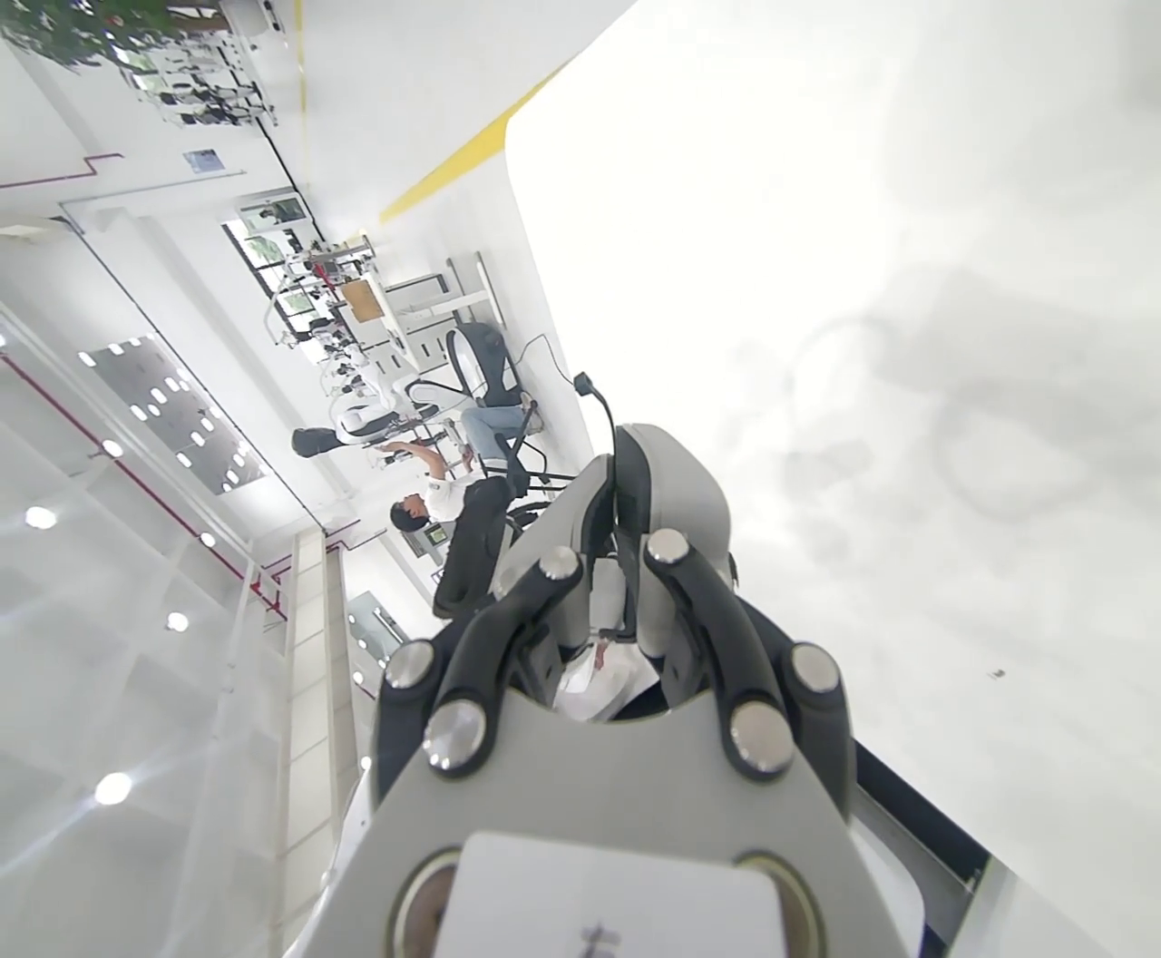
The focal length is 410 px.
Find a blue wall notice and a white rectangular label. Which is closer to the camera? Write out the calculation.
Blue wall notice: at (203, 160), depth ≈ 449.7 cm
White rectangular label: at (601, 893), depth ≈ 4.3 cm
Depths: 4.3 < 449.7
Closer to the camera: white rectangular label
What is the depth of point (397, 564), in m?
5.817
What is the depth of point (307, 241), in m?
5.293
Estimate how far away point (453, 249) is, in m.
2.803
